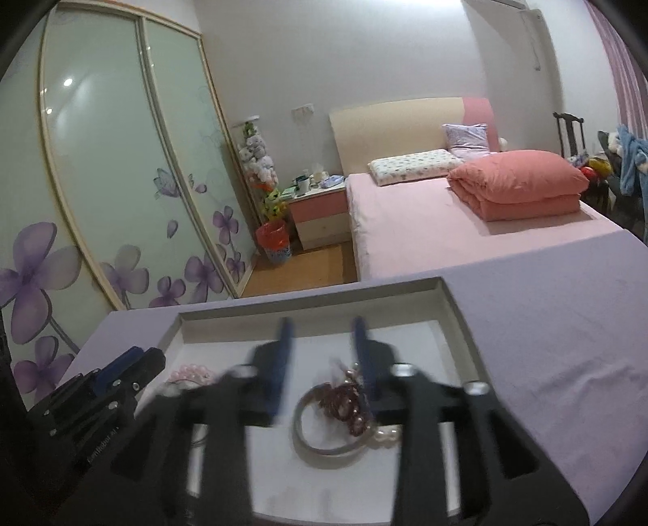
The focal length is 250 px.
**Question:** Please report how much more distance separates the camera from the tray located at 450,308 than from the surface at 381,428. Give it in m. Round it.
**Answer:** 0.06

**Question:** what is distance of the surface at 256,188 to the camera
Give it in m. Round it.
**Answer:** 1.91

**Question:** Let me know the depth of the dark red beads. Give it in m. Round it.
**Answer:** 0.16

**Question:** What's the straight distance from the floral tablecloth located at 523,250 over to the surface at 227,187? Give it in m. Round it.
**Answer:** not in frame

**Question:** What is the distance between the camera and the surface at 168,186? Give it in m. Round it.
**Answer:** 1.13

